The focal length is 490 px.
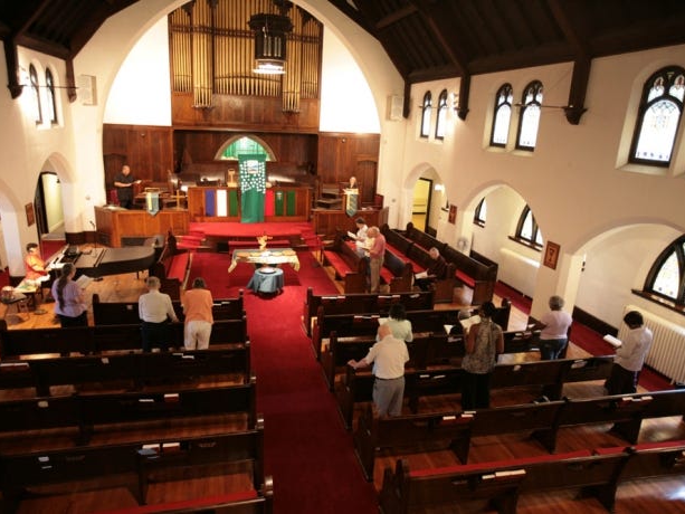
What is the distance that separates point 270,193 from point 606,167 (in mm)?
9387

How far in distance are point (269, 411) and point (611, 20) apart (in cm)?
763

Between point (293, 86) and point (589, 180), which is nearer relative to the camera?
point (589, 180)

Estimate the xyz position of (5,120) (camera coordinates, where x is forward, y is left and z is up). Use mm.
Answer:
(9132, 6435, 2610)

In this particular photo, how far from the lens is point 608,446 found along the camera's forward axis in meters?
5.86

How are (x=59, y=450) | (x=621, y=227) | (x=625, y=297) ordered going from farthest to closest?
1. (x=625, y=297)
2. (x=621, y=227)
3. (x=59, y=450)

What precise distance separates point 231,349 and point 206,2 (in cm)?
1278

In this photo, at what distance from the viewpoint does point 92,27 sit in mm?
12607

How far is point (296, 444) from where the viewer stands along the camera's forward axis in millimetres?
5529

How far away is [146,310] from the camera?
626 centimetres

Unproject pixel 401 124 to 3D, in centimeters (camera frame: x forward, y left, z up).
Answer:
(1555, -187, 419)

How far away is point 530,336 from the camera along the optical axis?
7.17 meters

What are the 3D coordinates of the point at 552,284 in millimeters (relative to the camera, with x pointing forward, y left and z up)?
(9038, -3822, -499)

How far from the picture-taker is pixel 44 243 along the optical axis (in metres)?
13.6

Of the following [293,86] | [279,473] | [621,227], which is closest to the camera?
[279,473]

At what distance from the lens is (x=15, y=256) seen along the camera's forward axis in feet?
32.7

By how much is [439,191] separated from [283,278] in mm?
8774

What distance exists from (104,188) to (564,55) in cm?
1236

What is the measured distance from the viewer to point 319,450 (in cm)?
544

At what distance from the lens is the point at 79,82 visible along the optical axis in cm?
1296

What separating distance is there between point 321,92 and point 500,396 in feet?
41.0

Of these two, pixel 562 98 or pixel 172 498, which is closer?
pixel 172 498

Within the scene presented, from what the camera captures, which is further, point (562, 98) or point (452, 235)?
point (452, 235)
